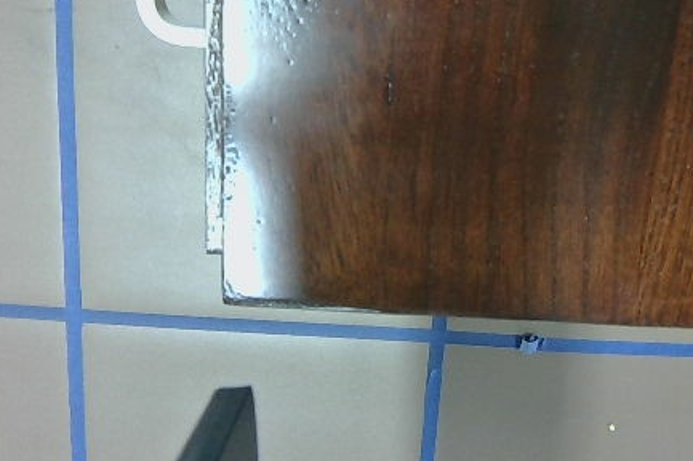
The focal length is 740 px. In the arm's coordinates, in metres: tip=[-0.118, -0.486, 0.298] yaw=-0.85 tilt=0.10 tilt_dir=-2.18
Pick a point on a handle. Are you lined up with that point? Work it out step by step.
Handle: at (149, 2)
Where the gripper would land: (449, 241)
Offset right in the picture ≈ -0.109 m
Offset up in the picture ≈ 0.082 m
Picture right, in the arm's axes = (cos(yaw), sin(yaw)) = (cos(-0.85), sin(-0.85)) = (0.660, -0.751)
Picture up, in the arm's axes = (-sin(yaw), cos(yaw)) = (0.751, 0.660)
Move = offset right × picture right + offset up × picture up = -0.109 × (0.660, -0.751) + 0.082 × (0.751, 0.660) = (-0.010, 0.136) m
Goal = tip + move = (-0.118, -0.486) + (-0.010, 0.136) = (-0.128, -0.350) m
Length of the move = √((-0.010)² + 0.136²) = 0.136 m
Lined up (within 0.02 m)? 0.136 ≥ 0.02, so no
